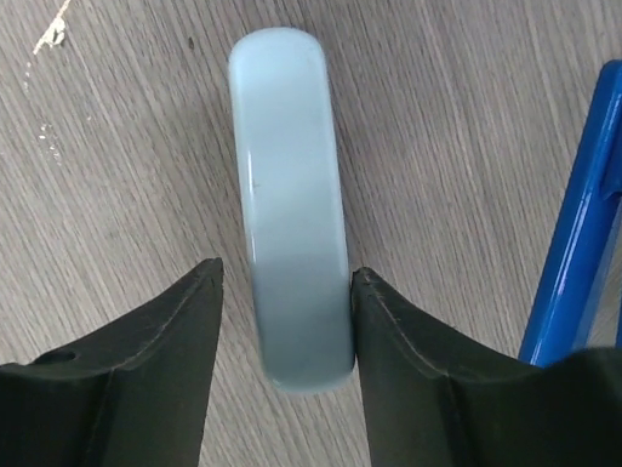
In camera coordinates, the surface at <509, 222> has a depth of 7.5 in.
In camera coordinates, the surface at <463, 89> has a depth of 6.8 in.
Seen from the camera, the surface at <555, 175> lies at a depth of 7.4 in.
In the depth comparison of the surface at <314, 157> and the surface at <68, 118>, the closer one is the surface at <314, 157>.
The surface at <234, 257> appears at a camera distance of 7.0 in.
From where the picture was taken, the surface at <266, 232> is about 5.0 in away.
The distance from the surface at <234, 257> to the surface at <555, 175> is 5.1 in.
